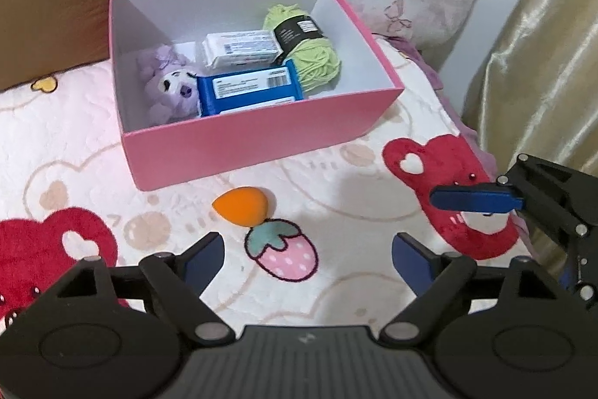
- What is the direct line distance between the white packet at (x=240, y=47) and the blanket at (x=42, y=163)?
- The straight-line distance between the white packet at (x=240, y=47) and the blanket is 0.259 m.
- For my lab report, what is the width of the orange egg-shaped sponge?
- The orange egg-shaped sponge is approximately 0.038 m in width.
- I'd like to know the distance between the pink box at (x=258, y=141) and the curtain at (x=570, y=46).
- The real-world distance between the pink box and the curtain is approximately 0.721 m.
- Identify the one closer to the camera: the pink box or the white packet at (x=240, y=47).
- Depth-wise, of the pink box and the white packet at (x=240, y=47), the nearer is the pink box.
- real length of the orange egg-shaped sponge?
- The overall length of the orange egg-shaped sponge works out to 0.055 m.
